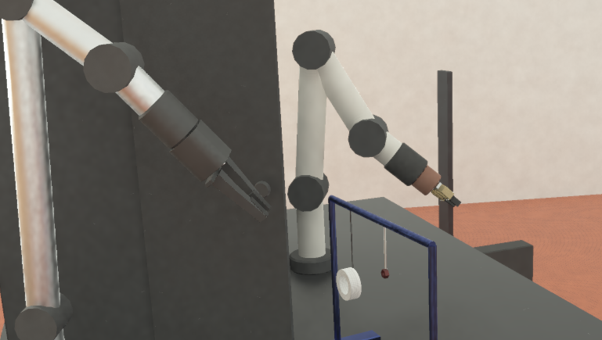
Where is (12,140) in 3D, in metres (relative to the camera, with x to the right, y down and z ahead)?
(-0.416, -0.043, 1.053)

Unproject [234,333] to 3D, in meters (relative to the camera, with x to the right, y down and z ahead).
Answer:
(-0.117, 0.286, 1.270)

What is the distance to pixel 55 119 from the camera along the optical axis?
120.5 centimetres

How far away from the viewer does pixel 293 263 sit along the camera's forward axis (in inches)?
66.66

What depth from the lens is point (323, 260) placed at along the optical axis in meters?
1.68

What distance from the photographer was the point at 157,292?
4.229 feet

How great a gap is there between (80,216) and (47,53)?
27.8 cm

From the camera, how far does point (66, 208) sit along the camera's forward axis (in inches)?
48.73

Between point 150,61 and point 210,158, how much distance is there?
10.62 inches

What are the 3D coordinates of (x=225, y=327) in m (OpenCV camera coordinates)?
(-0.132, 0.276, 1.271)

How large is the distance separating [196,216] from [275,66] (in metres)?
0.29

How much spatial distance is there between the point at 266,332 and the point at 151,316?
21.8 centimetres

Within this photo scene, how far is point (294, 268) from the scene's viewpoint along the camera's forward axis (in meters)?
1.69

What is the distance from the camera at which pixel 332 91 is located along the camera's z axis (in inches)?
63.03

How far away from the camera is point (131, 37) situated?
3.919 ft

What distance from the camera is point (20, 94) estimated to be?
1028 mm

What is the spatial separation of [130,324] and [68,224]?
0.703 feet

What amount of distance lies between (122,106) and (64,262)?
288mm
